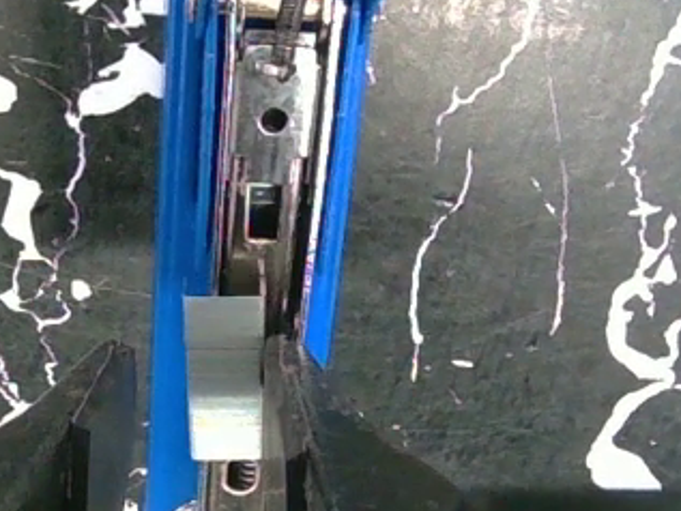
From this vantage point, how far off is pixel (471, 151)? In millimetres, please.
Roughly 170 millimetres.
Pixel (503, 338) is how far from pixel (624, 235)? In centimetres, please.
3.2 centimetres
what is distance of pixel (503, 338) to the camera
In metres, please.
Maybe 0.196 metres.
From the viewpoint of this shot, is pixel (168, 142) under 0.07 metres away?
no
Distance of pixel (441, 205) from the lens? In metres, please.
Around 0.176 metres.
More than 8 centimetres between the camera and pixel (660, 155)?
yes
